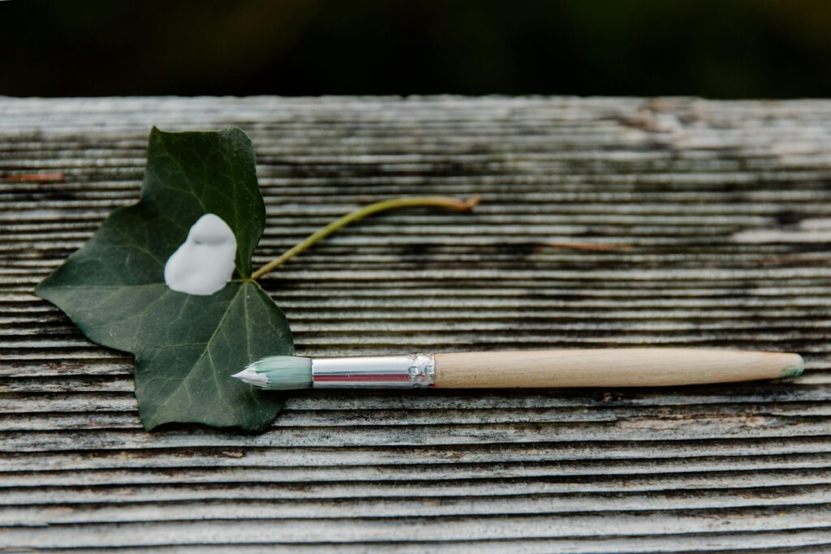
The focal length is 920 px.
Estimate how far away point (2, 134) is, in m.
0.31
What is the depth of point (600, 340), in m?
0.27
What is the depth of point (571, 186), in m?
0.30
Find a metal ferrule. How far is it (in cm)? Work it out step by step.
Pixel: (375, 372)
Endpoints: (312, 374), (435, 371)
Apparent size = √((435 − 312)² + (374 − 371)²) = 123 px
Real size ≈ 3.3 cm
Depth = focal length × real size ÷ apparent size = 920 × 3.3 ÷ 123 = 24.7 cm
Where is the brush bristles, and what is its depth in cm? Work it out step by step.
Pixel: (278, 373)
Endpoints: (234, 375), (311, 371)
Apparent size = √((311 − 234)² + (375 − 371)²) = 77 px
Real size ≈ 2.0 cm
Depth = focal length × real size ÷ apparent size = 920 × 2.0 ÷ 77 = 23.9 cm
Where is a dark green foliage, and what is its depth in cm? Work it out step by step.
Pixel: (168, 315)
Endpoints: (168, 134), (191, 420)
Apparent size = √((191 − 168)² + (420 − 134)²) = 287 px
Real size ≈ 7.9 cm
Depth = focal length × real size ÷ apparent size = 920 × 7.9 ÷ 287 = 25.3 cm
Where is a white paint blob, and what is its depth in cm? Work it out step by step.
Pixel: (203, 258)
Endpoints: (181, 291), (226, 222)
Apparent size = √((226 − 181)² + (291 − 222)²) = 82 px
Real size ≈ 2.3 cm
Depth = focal length × real size ÷ apparent size = 920 × 2.3 ÷ 82 = 25.8 cm
